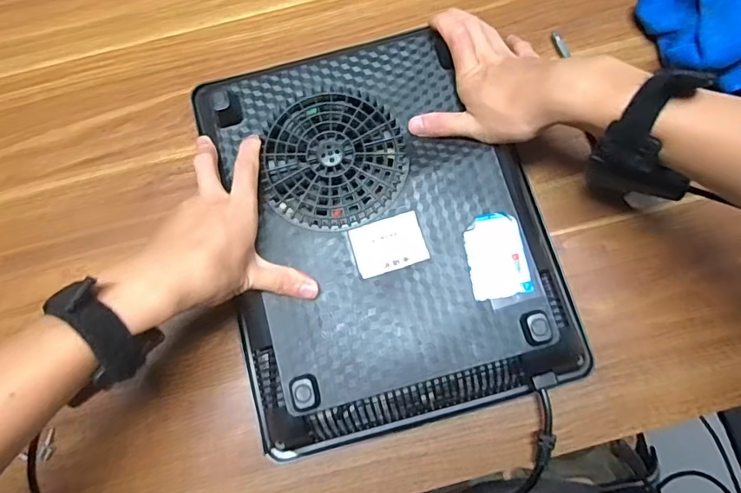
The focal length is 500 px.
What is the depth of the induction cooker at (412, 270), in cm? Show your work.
Edges: (340, 48), (435, 421)
Physical size: about 32.3 cm
Apparent size = sqrt((435 - 340)^2 + (421 - 48)^2) = 385 px
Depth = focal length * physical size / apparent size = 500 * 32.3 / 385 = 41.9 cm
